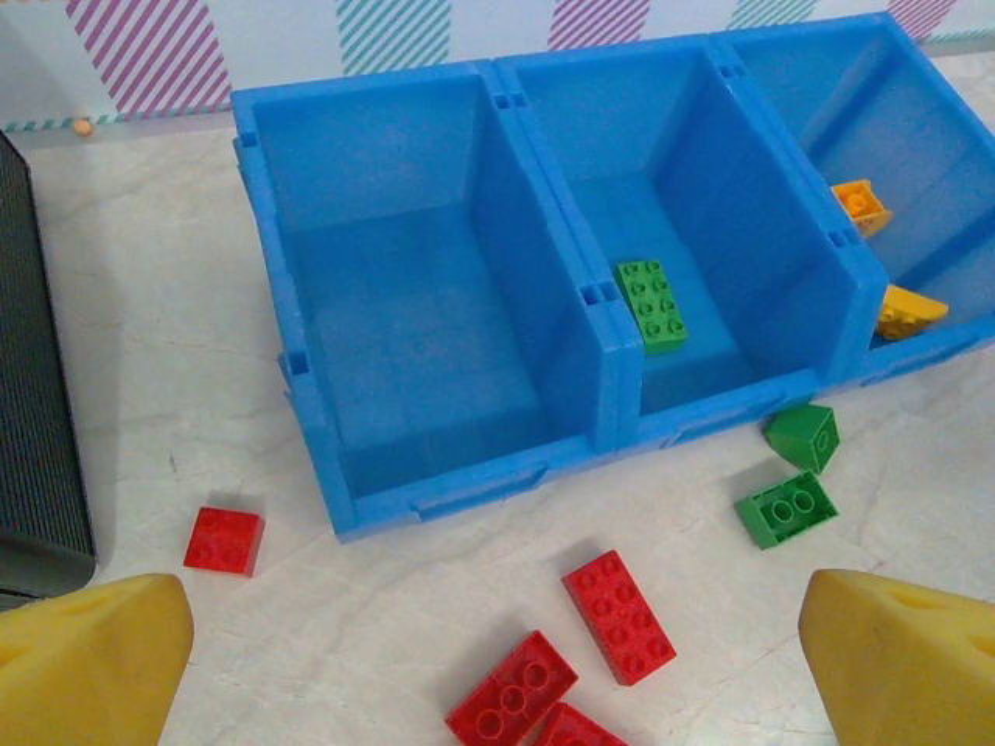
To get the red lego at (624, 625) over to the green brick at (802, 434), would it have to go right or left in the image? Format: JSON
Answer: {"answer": "right"}
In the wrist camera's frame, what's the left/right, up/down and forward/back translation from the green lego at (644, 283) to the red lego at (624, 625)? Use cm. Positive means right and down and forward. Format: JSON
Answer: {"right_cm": -3.4, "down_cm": 19.8, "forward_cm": -9.3}
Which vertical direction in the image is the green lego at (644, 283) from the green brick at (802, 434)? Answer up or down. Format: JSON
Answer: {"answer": "up"}
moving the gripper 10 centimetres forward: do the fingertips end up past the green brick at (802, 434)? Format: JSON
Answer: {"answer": false}
